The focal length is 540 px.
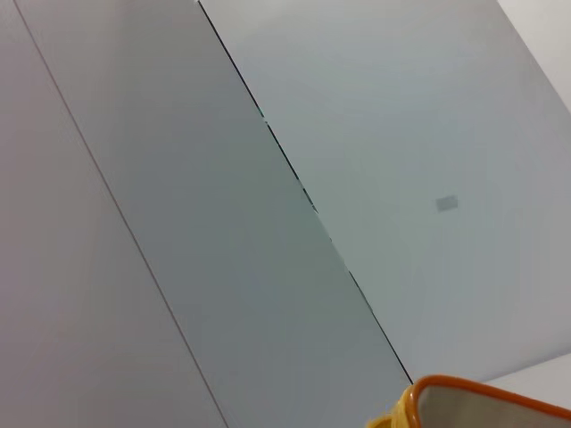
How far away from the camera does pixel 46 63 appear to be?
60.5 centimetres

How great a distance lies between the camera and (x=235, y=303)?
26.53 inches

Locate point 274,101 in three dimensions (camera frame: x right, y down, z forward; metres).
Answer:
(-0.009, -0.201, 0.945)

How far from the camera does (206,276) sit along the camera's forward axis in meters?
0.654

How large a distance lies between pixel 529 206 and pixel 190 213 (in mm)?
483

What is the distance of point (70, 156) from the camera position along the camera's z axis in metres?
0.575

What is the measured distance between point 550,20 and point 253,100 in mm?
456

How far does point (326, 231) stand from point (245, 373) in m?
0.363

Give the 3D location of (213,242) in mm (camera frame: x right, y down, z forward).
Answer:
(-84, 33, 694)

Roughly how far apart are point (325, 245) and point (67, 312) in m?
0.500

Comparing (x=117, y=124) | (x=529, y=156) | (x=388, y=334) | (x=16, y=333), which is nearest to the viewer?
(x=16, y=333)

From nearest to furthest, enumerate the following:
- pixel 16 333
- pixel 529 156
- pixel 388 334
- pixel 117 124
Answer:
pixel 16 333
pixel 117 124
pixel 529 156
pixel 388 334

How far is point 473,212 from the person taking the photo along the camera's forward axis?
82.6cm

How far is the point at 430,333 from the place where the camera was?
2.922 ft

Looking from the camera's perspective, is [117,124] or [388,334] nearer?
[117,124]

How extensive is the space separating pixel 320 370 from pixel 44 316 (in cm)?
39.5

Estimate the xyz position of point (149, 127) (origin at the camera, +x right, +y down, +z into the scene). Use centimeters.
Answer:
(-16.5, -11.4, 69.1)

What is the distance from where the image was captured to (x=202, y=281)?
645 millimetres

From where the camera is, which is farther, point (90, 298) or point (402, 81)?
point (402, 81)

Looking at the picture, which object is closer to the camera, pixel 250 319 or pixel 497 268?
pixel 250 319

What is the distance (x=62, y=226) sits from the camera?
0.529 meters

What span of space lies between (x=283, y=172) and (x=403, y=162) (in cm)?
19.8

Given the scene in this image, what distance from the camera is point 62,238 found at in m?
0.523
